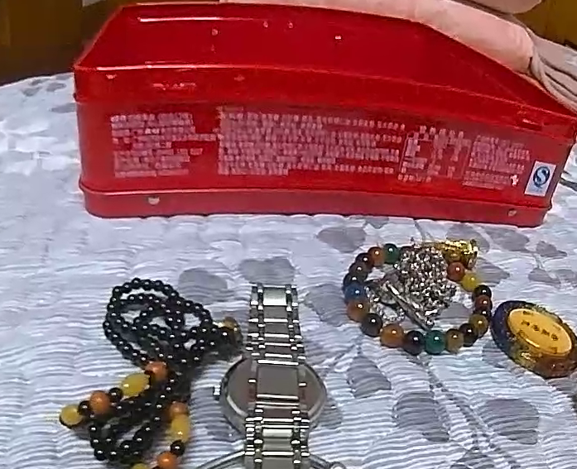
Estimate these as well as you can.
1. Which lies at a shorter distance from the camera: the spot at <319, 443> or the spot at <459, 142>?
the spot at <319, 443>
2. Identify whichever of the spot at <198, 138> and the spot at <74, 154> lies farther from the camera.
the spot at <74, 154>
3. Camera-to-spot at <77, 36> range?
254.8 centimetres
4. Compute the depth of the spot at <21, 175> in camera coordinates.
24.5 centimetres
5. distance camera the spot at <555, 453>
13.6 centimetres
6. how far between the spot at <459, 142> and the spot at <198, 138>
11.7 centimetres
